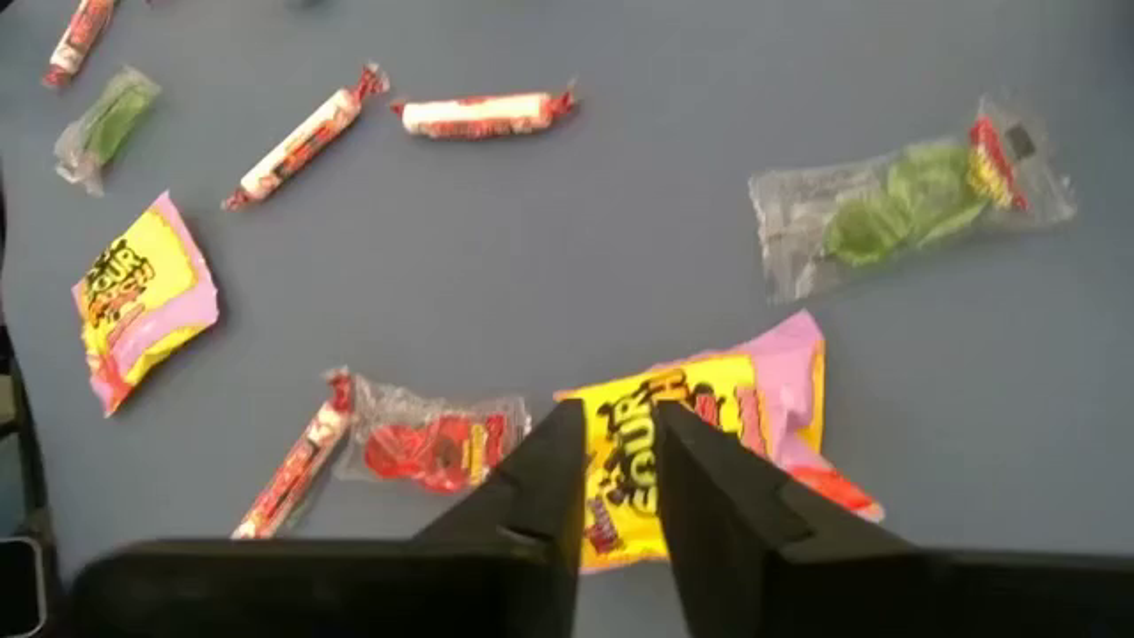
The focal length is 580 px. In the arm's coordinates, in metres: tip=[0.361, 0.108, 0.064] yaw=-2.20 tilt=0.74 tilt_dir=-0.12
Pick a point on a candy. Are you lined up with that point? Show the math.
Candy: at (723, 385)
Where the gripper would land if lowered vertically: (700, 441)
Offset right in the picture ≈ 0.010 m
Offset up in the picture ≈ 0.013 m
Picture right, in the arm's axes = (cos(yaw), sin(yaw)) = (cos(-2.20), sin(-2.20)) = (-0.589, -0.808)
Picture up, in the arm's axes = (-sin(yaw), cos(yaw)) = (0.808, -0.589)
Move = offset right · picture right + offset up · picture up = 0.010 · (-0.589, -0.808) + 0.013 · (0.808, -0.589) = (0.005, -0.016) m
Target = tip + move = (0.361, 0.108) + (0.005, -0.016) = (0.366, 0.092) m
Length of the move = √(0.005² + (-0.016)²) = 0.017 m
Lined up (within 0.02 m)? 0.017 < 0.02, so yes
